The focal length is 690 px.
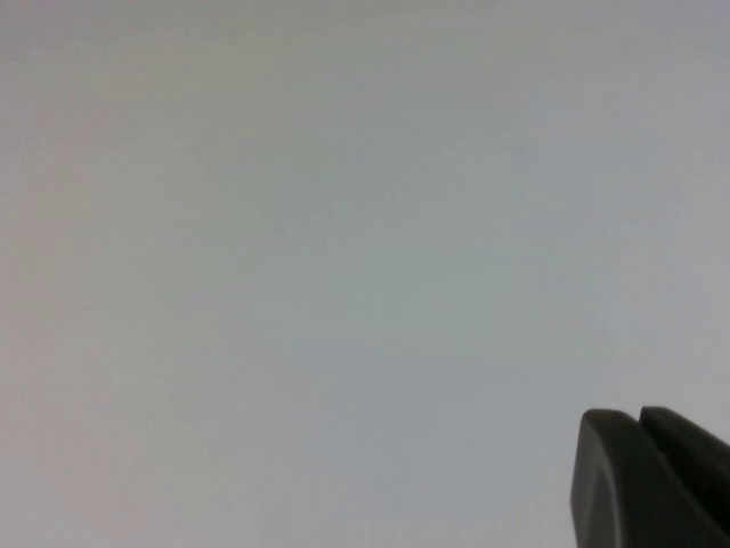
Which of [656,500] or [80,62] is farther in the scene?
[80,62]

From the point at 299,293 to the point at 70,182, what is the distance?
165 mm

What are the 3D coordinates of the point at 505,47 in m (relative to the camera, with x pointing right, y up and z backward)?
(0.095, 0.155, -0.454)

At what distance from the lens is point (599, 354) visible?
1.383ft

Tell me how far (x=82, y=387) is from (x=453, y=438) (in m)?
0.231

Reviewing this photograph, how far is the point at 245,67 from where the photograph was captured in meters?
0.454

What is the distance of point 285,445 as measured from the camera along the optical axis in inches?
16.57

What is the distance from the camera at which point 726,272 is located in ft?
1.399

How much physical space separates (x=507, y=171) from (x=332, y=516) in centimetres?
23.9

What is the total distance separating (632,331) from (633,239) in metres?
0.058

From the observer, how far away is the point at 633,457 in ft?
0.302

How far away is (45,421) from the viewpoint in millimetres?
428

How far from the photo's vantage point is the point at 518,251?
0.432 m

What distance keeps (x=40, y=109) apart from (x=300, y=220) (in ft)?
0.611

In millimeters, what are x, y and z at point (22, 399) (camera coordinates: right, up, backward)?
(-210, -72, -431)

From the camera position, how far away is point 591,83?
44.8 centimetres

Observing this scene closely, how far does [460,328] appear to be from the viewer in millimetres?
427

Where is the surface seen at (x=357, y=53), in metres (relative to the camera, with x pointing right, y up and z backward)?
(-0.002, 0.151, -0.454)

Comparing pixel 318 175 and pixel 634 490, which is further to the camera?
pixel 318 175

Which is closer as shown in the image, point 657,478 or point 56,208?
point 657,478

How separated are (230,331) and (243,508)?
0.107m
